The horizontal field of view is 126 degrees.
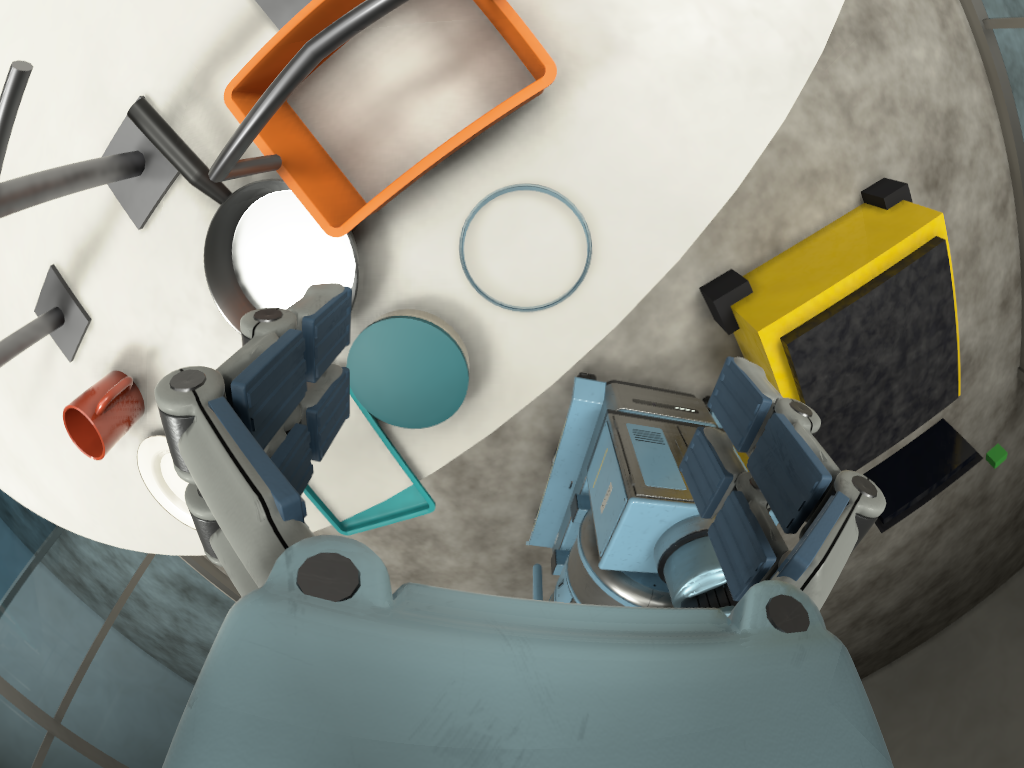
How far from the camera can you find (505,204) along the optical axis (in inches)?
14.21

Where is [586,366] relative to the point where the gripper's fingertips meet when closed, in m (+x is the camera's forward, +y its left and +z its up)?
(1.274, -0.223, 0.055)

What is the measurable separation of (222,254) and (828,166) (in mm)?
1505

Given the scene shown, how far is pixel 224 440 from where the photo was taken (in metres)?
0.065

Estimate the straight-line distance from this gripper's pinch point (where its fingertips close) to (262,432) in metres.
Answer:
0.085

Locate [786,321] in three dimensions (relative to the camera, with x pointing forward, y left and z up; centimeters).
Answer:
(100.9, -68.1, 15.5)

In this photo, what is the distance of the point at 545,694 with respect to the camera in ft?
0.129

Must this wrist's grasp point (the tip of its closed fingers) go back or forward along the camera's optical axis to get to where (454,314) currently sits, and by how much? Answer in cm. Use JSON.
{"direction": "forward", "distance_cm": 26.1}

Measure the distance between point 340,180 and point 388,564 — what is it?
6.287ft

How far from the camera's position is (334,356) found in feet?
0.420

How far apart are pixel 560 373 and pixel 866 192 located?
1.358 m

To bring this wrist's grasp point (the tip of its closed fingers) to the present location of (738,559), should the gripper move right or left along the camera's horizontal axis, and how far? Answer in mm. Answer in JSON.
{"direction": "right", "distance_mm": 56}

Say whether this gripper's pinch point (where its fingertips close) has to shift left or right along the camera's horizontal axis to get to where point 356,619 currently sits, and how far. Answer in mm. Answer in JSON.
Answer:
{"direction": "left", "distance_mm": 23}

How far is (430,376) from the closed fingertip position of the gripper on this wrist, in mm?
272

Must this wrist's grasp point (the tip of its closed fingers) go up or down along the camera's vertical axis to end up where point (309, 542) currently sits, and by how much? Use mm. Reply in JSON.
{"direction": "down", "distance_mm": 19}

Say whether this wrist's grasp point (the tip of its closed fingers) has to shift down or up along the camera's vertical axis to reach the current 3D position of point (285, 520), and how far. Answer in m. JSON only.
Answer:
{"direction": "down", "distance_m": 0.019}

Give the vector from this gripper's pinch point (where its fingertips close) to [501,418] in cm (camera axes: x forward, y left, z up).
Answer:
(31.5, 1.7, -3.4)

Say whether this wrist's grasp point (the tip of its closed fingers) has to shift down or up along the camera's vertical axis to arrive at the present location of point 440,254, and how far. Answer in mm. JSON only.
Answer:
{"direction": "up", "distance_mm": 111}

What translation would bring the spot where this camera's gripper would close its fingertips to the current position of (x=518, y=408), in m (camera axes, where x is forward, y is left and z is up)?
(0.308, 0.000, -0.023)

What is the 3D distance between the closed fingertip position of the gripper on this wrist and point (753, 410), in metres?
0.069
